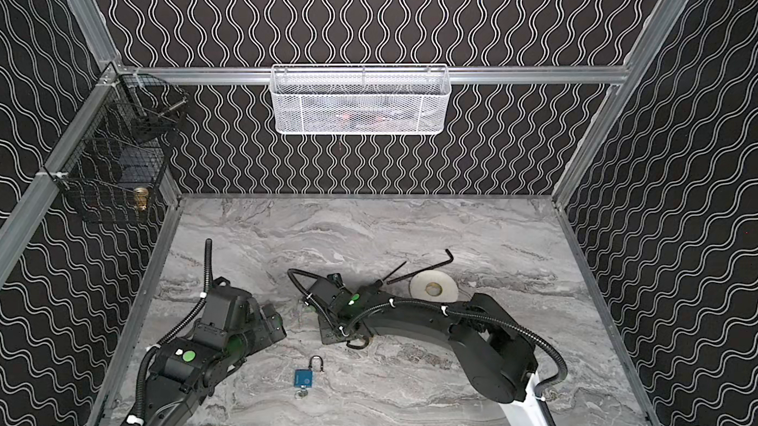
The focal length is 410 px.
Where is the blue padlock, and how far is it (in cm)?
(303, 378), 87.1 cm
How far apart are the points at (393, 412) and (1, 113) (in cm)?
87.3
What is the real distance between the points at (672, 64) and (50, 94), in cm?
122.8
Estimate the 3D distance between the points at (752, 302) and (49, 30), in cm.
129.4
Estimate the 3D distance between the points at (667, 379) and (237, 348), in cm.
86.7
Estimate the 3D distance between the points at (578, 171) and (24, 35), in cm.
130.3
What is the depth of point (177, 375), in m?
0.517
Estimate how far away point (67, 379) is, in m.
0.802
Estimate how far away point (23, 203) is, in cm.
66.8
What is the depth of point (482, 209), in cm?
120.2
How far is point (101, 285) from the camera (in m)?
0.907
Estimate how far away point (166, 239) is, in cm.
114.5
